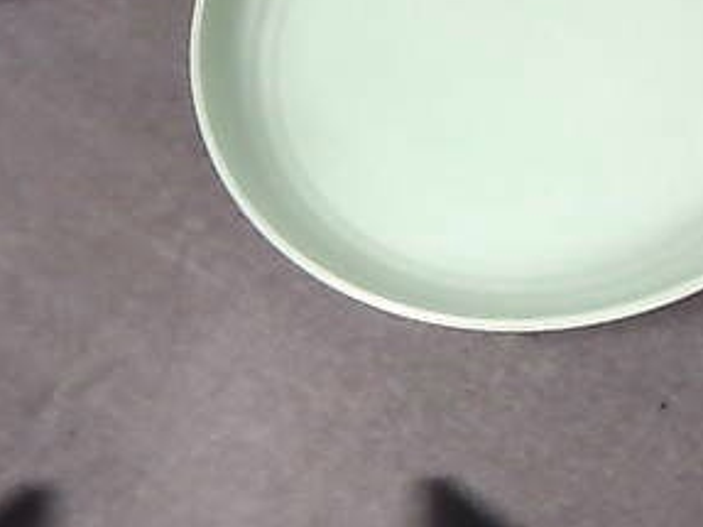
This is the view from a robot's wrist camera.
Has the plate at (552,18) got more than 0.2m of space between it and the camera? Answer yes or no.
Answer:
yes
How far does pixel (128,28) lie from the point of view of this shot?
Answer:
0.385m
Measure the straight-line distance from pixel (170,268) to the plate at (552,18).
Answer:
0.143m
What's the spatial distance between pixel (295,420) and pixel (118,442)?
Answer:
0.057m
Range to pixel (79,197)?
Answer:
0.367m
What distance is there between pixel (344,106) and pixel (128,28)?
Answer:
0.090m
